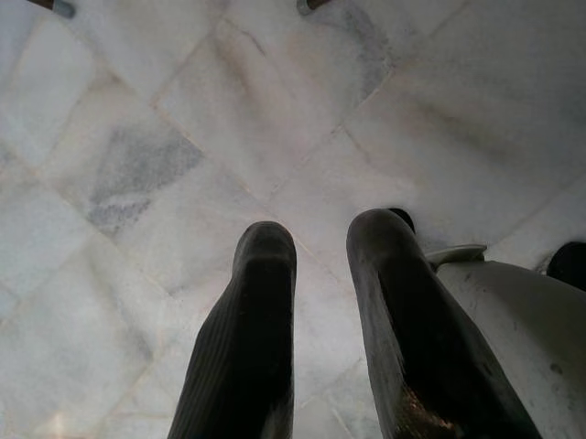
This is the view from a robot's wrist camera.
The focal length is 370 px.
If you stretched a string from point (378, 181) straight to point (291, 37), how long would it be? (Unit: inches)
I'd say 11 inches.
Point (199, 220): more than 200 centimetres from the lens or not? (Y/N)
N
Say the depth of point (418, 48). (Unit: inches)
Its depth is about 24 inches.
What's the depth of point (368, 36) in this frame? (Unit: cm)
62 centimetres, roughly.
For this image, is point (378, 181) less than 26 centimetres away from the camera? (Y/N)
N
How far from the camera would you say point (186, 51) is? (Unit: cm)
That's 66 centimetres.
